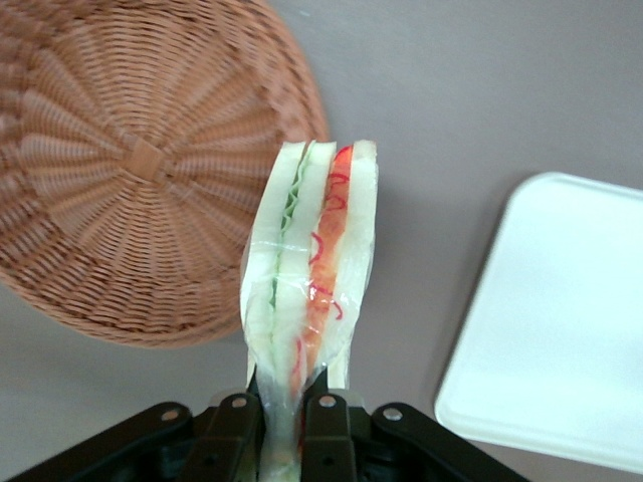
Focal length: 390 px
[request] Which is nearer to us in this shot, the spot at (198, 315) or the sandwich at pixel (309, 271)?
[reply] the sandwich at pixel (309, 271)
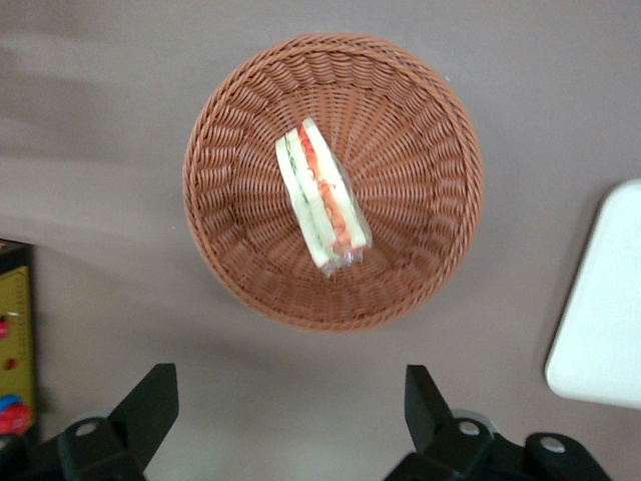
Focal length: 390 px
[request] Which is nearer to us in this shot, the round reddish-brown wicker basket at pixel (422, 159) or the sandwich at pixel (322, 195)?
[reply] the sandwich
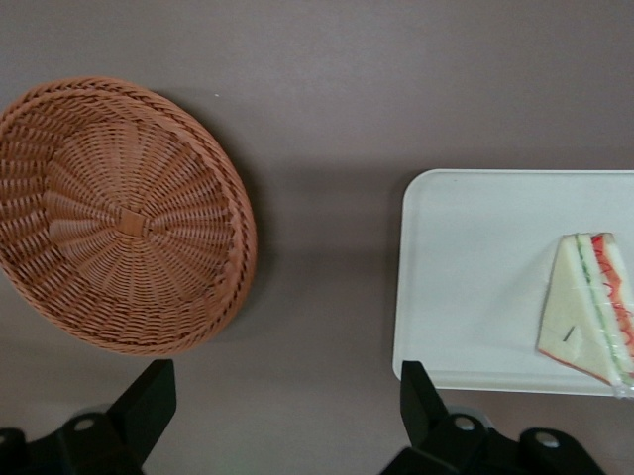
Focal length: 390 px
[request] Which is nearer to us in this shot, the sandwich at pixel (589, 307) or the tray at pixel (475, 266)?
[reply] the sandwich
